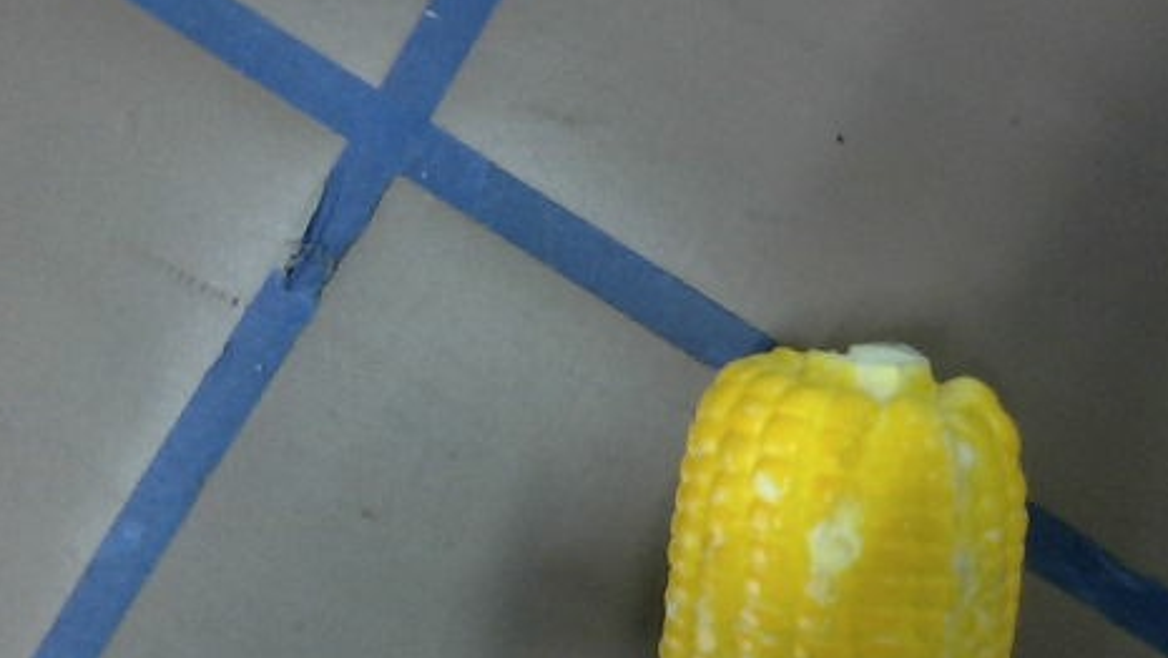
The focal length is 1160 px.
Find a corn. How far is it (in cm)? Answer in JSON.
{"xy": [850, 508], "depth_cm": 15.4}
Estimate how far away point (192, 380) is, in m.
0.200
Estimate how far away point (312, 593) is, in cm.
20.2
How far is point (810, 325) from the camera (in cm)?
19.7
